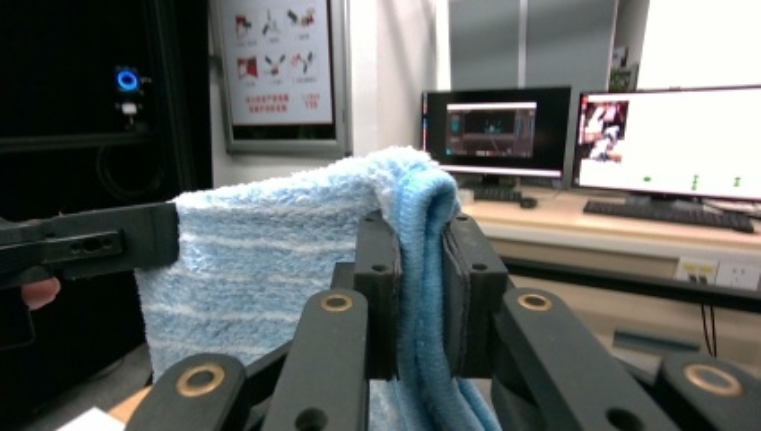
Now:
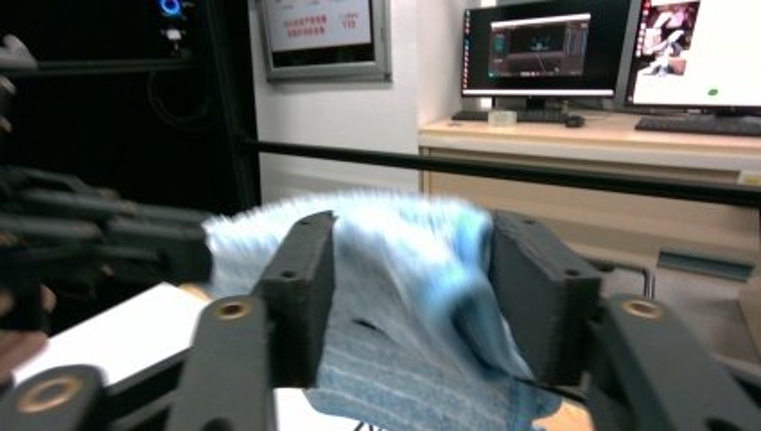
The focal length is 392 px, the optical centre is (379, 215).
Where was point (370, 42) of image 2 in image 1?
[332, 122]
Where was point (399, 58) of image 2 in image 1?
[360, 138]
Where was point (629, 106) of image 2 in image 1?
[575, 187]
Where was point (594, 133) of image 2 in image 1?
[546, 216]
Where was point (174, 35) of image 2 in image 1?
[130, 109]
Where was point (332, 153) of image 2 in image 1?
hidden
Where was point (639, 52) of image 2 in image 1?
[581, 140]
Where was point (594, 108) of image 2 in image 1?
[545, 186]
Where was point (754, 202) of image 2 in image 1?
[696, 298]
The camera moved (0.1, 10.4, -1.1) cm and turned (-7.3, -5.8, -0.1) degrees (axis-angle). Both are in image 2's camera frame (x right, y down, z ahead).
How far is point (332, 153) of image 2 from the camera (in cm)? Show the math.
In image 1: hidden, so can't triangulate
Depth ≈ 135.3 cm
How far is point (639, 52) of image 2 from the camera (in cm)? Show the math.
In image 1: (581, 140)
Lens distortion: small
Corrected for the turn = (581, 140) rotated by (7.3, 5.8, 0.1) degrees = (643, 81)
Parallax in y = 81 − 52 = 29 px
Pixels from centre = 81 − 215 = -134 px
Depth = (focal length × move down − pixels from centre × move ahead) ÷ parallax = (392 × 10.4 − (-134) × (-1.1)) ÷ 29 = (4076.8 − 147.4) ÷ 29 = 3929.4 ÷ 29 = 135.5 cm
